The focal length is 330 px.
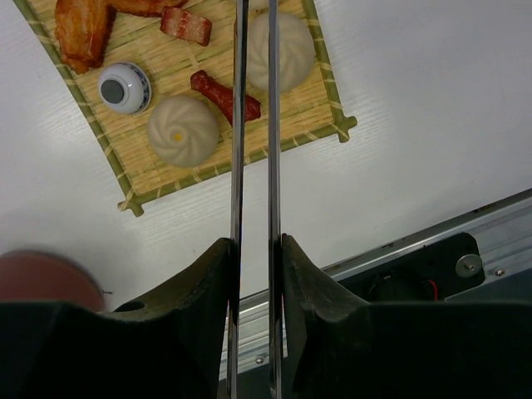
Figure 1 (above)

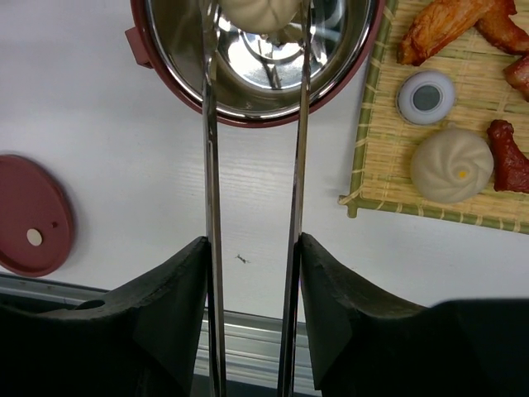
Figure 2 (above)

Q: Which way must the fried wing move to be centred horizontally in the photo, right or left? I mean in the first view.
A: right
